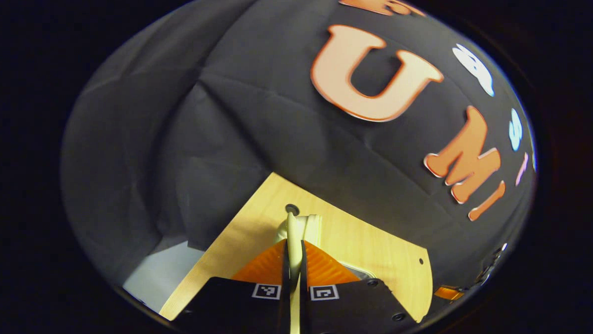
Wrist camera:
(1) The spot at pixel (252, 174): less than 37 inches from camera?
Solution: yes
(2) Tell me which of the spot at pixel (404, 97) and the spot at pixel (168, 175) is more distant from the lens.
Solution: spot at pixel (168, 175)
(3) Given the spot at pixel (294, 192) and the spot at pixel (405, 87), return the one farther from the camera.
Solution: spot at pixel (294, 192)
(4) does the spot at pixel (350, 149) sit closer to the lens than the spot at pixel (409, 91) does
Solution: no
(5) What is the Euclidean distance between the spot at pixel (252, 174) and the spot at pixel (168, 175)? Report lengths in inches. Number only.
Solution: 16.3
